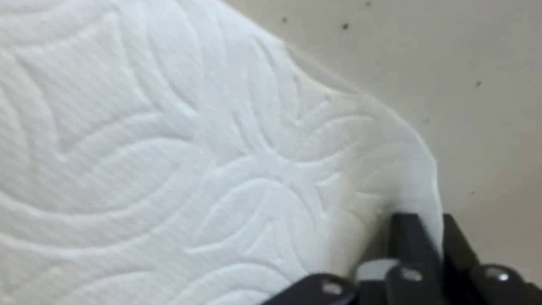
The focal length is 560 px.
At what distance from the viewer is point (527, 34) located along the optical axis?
0.506ft

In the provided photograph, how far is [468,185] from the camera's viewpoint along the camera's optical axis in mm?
166

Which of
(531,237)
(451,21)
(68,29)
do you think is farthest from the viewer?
(531,237)

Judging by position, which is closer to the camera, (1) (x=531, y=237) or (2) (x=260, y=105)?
(2) (x=260, y=105)

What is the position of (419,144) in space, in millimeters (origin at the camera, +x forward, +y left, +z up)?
(155, -42, 2)

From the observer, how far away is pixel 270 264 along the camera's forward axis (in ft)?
0.496

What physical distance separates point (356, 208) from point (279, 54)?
4.9cm

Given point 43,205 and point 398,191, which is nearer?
point 43,205

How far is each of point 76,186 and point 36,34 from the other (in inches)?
1.32

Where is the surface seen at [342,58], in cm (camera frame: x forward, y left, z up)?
(14.3, -1.8, 2.4)

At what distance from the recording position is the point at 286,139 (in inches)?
5.61

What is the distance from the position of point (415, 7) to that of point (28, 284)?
0.116 m

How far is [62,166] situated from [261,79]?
4.9 centimetres

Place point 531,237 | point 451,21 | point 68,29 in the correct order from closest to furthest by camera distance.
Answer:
point 68,29, point 451,21, point 531,237

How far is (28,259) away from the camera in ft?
0.429

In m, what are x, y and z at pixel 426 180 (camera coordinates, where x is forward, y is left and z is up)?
(0.158, -0.045, -0.008)

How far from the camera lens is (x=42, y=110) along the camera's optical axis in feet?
0.399

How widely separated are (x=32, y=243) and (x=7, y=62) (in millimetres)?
41

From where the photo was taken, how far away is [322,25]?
0.455ft

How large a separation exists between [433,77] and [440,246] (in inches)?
1.83

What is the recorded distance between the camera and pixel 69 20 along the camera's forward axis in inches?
4.67

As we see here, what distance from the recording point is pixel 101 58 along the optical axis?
0.403 ft

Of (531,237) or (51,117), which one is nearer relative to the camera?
(51,117)
